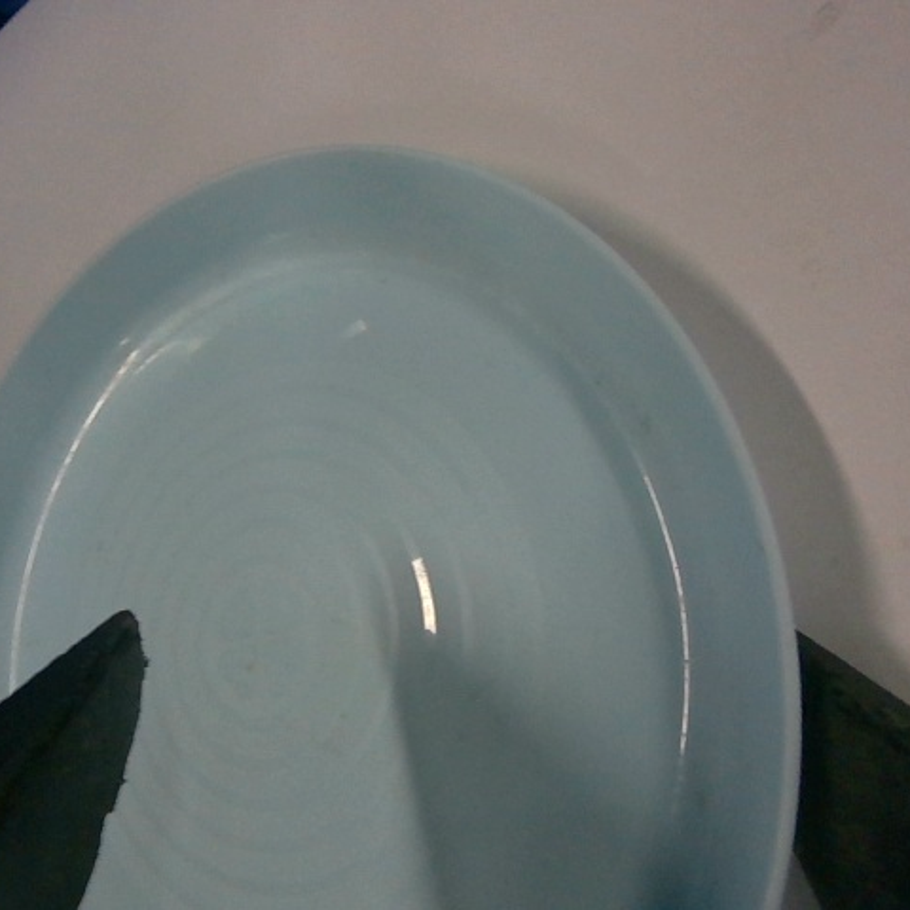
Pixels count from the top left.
Compared with the jaws, the blue tray at pixel (353,514) is off to the left.
